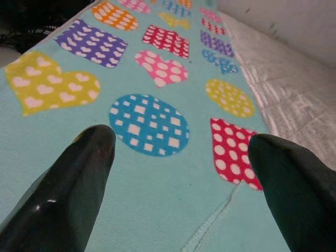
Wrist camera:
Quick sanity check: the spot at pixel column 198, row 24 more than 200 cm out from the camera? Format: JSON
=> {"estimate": false}
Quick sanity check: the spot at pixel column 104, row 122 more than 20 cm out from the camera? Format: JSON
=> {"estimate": true}
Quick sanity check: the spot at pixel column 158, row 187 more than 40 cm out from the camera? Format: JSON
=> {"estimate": false}
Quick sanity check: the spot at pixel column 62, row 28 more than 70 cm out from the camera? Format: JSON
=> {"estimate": false}
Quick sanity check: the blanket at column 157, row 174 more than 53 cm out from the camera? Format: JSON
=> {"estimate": false}
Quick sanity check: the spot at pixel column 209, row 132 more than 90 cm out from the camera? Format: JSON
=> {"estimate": false}
